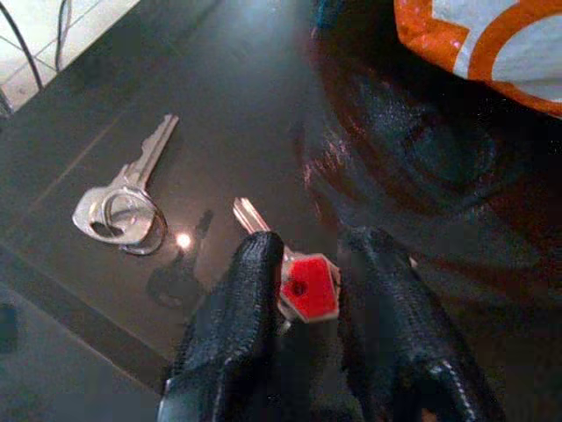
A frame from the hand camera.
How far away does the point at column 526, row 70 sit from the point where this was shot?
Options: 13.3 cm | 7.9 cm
13.3 cm
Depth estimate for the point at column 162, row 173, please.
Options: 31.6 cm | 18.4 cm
18.4 cm
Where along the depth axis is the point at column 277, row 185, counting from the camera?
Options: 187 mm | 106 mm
187 mm
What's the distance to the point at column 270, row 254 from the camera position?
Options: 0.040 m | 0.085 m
0.085 m
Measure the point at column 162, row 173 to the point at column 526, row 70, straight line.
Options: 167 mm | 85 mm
167 mm
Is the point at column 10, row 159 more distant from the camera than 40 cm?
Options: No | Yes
No
